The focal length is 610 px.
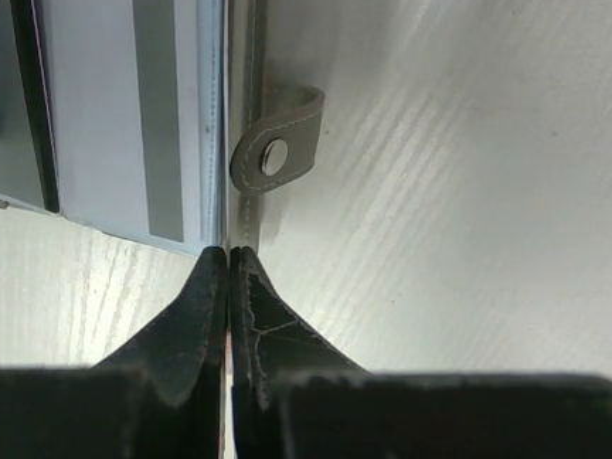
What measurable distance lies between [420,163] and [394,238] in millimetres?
29

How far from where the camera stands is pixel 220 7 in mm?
160

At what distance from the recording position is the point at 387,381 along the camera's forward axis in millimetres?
35

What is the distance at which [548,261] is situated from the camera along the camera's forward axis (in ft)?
0.656

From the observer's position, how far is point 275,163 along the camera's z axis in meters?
0.167

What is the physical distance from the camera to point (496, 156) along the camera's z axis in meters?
0.183

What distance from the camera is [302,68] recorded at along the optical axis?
176mm

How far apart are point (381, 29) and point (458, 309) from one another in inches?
3.95

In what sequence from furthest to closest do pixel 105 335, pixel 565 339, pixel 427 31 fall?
pixel 105 335 → pixel 565 339 → pixel 427 31

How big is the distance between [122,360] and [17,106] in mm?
137

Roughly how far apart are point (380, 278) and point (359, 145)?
51 mm

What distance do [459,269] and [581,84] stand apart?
0.069 m

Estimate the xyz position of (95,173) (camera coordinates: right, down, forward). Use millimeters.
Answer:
(-71, -19, 198)

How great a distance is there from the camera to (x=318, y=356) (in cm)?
8.4

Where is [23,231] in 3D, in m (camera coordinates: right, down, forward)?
(-0.112, 0.001, 0.232)

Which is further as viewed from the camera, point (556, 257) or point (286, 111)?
point (556, 257)

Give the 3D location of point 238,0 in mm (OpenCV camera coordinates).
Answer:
(-18, -62, 161)

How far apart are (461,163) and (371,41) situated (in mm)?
45

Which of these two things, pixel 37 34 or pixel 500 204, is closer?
pixel 37 34

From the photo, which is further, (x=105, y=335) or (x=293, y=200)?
(x=105, y=335)

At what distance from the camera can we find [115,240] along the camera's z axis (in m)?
0.227

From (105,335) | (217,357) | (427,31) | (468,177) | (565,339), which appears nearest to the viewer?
(217,357)

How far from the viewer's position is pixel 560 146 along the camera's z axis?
0.178 meters
